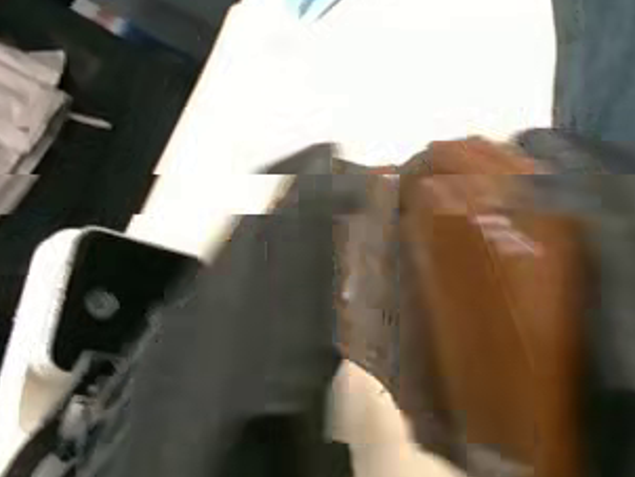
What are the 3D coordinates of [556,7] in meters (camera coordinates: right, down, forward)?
(0.090, -0.087, 0.297)

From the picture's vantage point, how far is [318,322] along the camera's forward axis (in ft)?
0.225

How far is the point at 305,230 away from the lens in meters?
0.079

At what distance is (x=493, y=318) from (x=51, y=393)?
0.169m

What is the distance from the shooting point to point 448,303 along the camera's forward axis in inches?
3.01

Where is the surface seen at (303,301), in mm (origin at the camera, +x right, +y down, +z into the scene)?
(-1, 5, 71)

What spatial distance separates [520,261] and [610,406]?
0.045ft

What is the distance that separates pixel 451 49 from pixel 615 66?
0.119 m

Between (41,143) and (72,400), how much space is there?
1.150 meters

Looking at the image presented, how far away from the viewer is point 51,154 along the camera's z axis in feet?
4.380

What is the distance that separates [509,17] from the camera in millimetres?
331

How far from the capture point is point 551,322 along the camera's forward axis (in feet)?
0.221

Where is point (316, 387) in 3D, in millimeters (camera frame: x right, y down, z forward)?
(0, 11, 65)

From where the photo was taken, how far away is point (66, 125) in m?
1.339

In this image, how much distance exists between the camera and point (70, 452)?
20.1cm

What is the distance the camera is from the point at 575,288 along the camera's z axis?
0.068m
